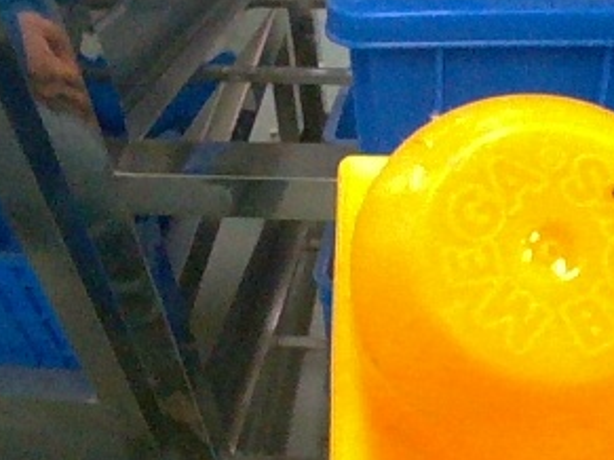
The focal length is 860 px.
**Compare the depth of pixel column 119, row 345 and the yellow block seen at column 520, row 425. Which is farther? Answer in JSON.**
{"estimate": "pixel column 119, row 345"}

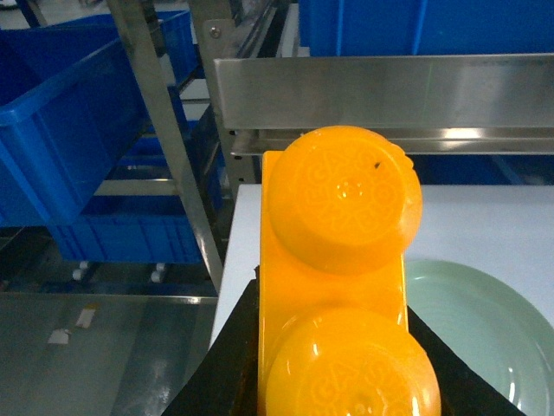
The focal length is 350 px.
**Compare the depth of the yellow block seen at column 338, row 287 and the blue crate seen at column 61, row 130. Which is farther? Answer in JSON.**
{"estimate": "blue crate"}

